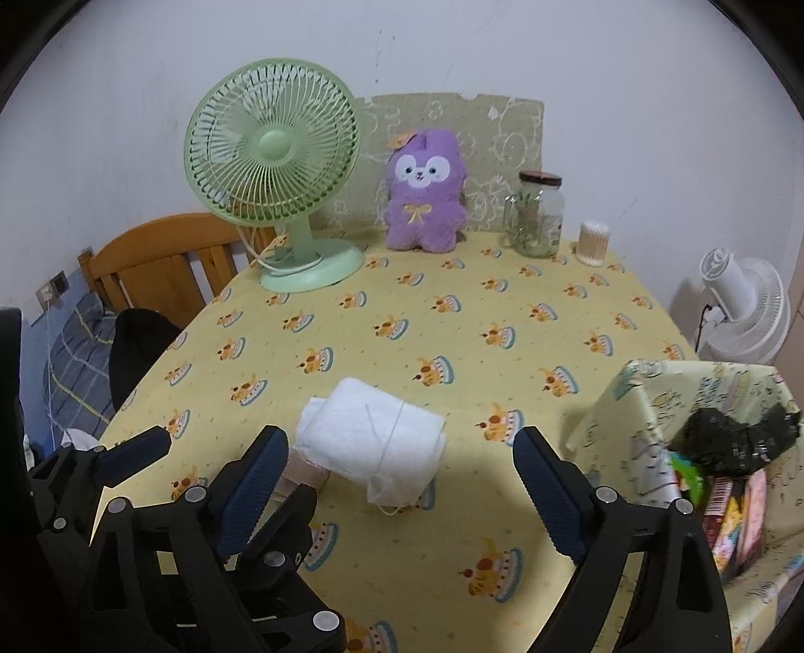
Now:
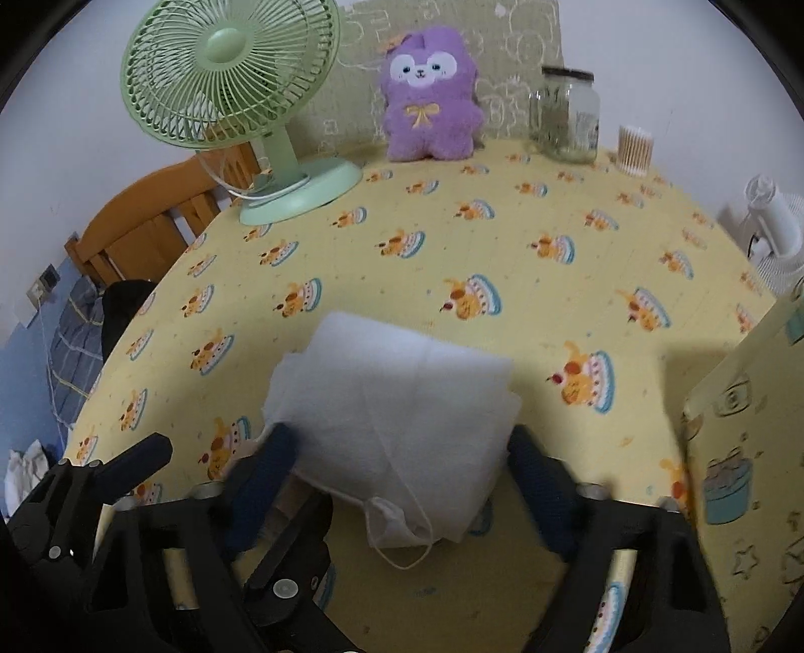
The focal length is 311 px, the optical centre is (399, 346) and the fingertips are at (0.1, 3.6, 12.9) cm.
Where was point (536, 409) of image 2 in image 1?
[466, 441]
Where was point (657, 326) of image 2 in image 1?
[566, 393]
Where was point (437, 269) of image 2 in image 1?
[414, 350]
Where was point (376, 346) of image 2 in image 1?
[373, 397]
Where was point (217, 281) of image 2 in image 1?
[247, 335]
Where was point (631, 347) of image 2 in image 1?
[540, 407]
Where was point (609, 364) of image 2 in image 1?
[521, 418]
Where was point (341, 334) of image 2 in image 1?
[350, 391]
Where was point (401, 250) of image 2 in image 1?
[390, 333]
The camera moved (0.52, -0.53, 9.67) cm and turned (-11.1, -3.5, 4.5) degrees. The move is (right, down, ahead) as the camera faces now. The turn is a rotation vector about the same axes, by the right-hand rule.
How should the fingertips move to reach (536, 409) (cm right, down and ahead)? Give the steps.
Match in image 1: (466, 441)
Lens distortion: too large to triangulate
Depth ≈ 12.9 cm
Right of the camera ≈ 6.2 cm
Down from the camera ≈ 2.9 cm
Offset = (right, down, depth) - fingertips = (6.2, 2.9, 12.9) - (0.1, 3.6, 12.9) = (6.1, -0.7, 0.0) cm
Would closing now pinch that exact spot? no
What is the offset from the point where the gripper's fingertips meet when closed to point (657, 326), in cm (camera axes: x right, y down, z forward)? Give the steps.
Match in image 1: (566, 393)
Lens distortion: too large to triangulate
Depth ≈ 14.1 cm
Right of the camera ≈ 15.8 cm
Down from the camera ≈ -1.2 cm
Offset = (right, down, depth) - fingertips = (15.8, -1.2, 14.1) - (0.1, 3.6, 12.9) = (15.7, -4.8, 1.2) cm
Would closing now pinch that exact spot? no
